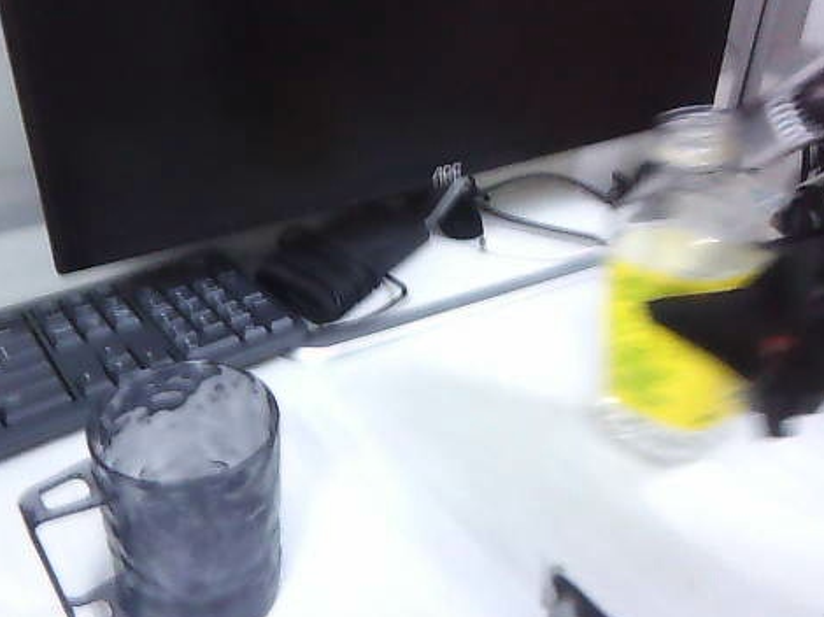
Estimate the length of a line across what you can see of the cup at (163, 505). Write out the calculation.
True size ≈ 10.0 cm
Endpoints: (20, 505), (277, 505)
Size in pixels = 277 − 20 = 257 px
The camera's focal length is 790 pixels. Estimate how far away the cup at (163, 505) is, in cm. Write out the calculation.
Depth = focal length × true size / size in pixels = 790 × 10.0 / 257 = 30.7 cm
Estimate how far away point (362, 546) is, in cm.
38.4
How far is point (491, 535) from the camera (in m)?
0.388
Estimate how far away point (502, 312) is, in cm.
55.9
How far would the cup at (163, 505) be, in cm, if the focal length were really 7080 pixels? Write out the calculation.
Depth = focal length × true size / size in pixels = 7080 × 10.0 / 257 = 275.5 cm
